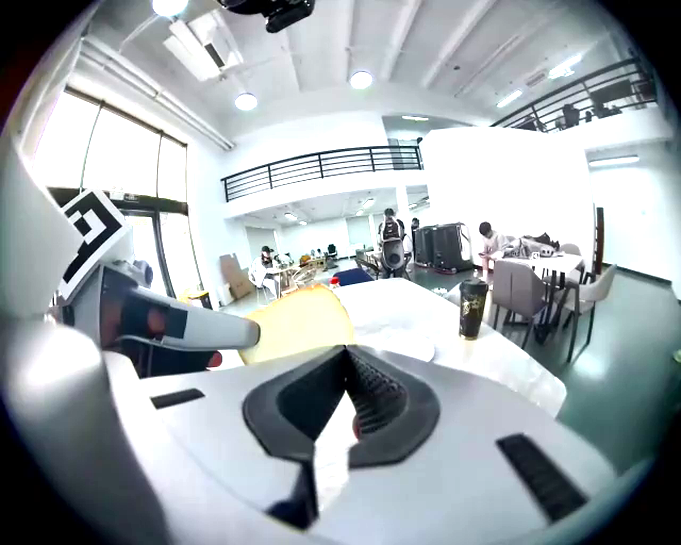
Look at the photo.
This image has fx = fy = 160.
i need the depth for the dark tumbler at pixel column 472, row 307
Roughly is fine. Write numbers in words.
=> thirty-nine centimetres
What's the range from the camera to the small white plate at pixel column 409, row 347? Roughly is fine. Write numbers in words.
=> forty-five centimetres
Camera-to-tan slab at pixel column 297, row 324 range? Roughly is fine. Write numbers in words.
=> sixteen centimetres
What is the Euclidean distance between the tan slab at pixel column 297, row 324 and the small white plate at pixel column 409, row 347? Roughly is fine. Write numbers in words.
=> forty-three centimetres
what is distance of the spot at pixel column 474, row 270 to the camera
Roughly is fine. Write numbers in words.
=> two hundred eighty-four centimetres
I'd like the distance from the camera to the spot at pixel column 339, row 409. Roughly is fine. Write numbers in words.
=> thirty centimetres
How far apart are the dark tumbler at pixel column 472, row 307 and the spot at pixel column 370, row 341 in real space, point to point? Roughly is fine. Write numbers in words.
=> thirty-five centimetres
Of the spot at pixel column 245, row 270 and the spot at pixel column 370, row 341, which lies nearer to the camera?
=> the spot at pixel column 370, row 341
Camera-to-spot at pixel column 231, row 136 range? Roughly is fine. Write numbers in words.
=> three hundred fifty-nine centimetres
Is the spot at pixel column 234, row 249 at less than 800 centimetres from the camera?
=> yes
